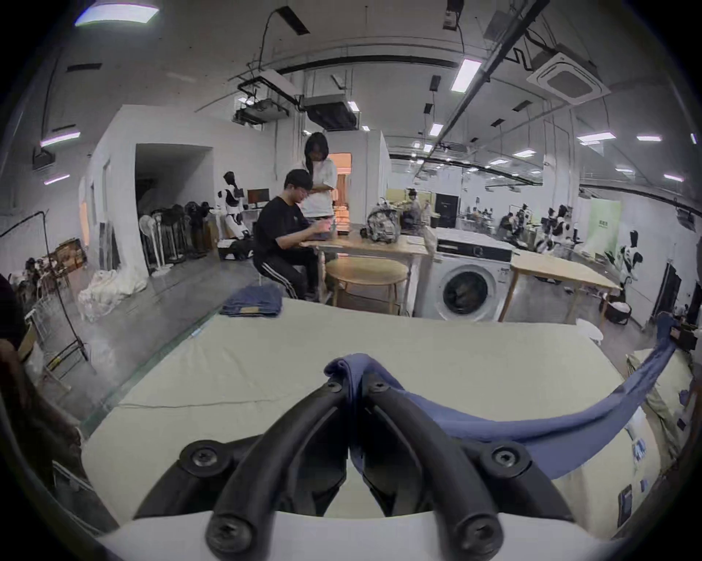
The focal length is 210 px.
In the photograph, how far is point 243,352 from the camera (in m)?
0.626

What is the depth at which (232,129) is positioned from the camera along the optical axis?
3686mm

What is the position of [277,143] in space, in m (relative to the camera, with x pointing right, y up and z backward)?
(-2.154, 4.004, -4.971)

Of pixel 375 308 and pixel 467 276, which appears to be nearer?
pixel 467 276

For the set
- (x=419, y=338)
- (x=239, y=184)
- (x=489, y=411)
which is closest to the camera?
(x=489, y=411)

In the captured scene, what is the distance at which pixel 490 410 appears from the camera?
17.35 inches

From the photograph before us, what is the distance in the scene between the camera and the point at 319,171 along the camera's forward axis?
1837mm

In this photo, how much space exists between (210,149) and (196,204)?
128.5cm

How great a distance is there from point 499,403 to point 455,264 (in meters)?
0.989

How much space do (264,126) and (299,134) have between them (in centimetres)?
113.5

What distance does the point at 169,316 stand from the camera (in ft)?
5.787

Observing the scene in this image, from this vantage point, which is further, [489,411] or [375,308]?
[375,308]

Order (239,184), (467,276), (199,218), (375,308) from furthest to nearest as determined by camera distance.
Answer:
(239,184) > (199,218) > (375,308) > (467,276)

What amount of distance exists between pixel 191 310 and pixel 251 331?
1852 millimetres

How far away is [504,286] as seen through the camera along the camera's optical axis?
1260mm

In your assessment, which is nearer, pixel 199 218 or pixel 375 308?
pixel 375 308

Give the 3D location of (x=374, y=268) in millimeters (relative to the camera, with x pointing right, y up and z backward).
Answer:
(210, 107, -1841)

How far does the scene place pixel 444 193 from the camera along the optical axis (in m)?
7.065

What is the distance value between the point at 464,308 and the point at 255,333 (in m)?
1.418

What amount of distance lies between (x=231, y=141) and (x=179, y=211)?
6.922 ft

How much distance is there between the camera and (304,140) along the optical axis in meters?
5.441

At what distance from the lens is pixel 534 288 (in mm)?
2850

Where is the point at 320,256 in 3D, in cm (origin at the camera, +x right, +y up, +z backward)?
(-26.3, 20.8, -177.4)
